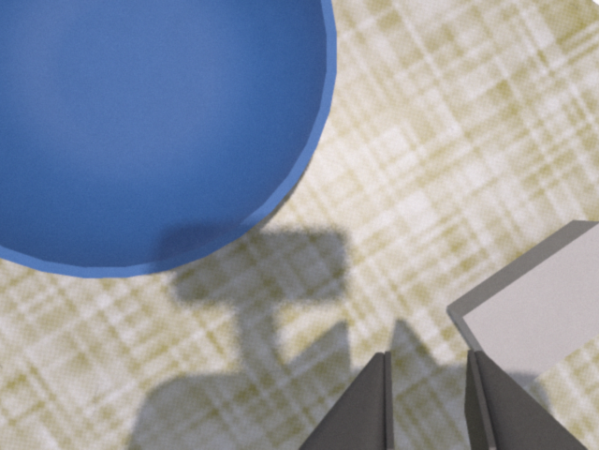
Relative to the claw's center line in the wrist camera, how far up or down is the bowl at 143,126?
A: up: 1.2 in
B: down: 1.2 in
A
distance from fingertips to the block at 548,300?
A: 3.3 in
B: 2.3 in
A
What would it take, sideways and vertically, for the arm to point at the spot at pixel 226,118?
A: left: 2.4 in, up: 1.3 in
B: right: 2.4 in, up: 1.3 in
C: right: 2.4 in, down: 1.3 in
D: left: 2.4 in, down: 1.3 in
A
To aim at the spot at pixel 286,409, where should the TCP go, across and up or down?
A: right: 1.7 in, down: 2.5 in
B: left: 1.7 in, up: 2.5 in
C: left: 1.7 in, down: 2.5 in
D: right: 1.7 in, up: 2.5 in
C
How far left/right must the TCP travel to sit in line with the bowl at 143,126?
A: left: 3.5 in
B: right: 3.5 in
A
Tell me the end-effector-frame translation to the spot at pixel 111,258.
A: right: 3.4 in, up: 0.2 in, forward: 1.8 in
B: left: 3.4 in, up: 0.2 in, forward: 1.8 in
B
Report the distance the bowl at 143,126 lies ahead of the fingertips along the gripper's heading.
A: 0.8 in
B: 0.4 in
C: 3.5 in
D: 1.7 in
C
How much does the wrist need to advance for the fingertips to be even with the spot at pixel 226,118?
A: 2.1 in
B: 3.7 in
B
